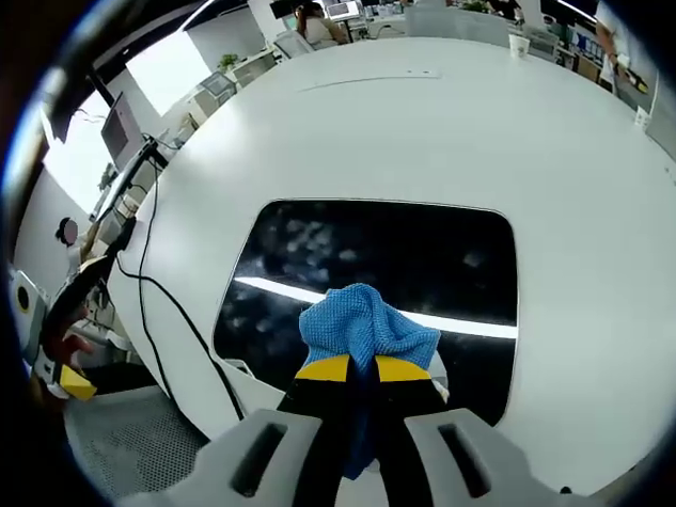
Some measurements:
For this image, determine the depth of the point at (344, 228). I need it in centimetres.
17.7 centimetres
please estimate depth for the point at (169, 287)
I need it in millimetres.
230 millimetres
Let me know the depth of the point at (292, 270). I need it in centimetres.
17.5 centimetres
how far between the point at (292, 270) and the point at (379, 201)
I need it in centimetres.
9.1 centimetres
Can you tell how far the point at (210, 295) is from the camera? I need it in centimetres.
19.7 centimetres
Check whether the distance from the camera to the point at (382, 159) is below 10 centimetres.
No
